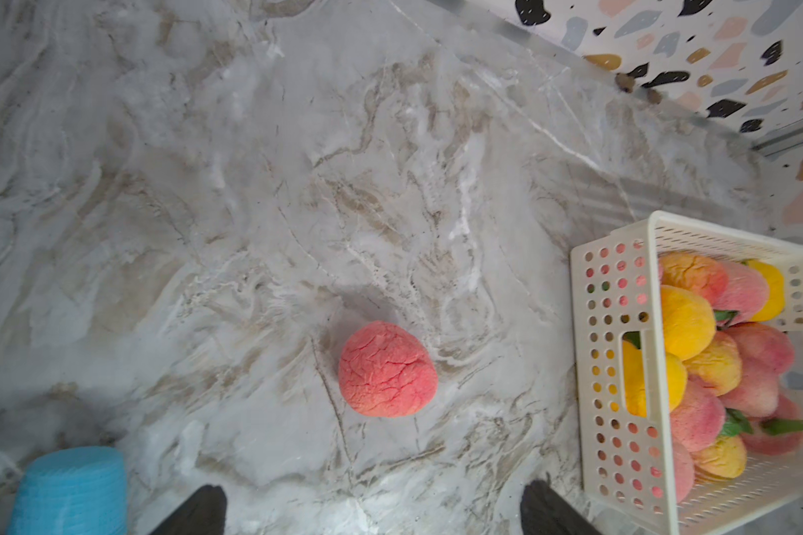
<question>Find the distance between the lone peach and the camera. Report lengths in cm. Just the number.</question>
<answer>20.1</answer>
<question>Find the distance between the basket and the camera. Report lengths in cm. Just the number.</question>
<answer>29.5</answer>
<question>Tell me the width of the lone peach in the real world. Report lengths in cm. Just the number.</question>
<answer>5.8</answer>
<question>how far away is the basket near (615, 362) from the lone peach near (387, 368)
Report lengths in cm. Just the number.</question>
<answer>22.5</answer>
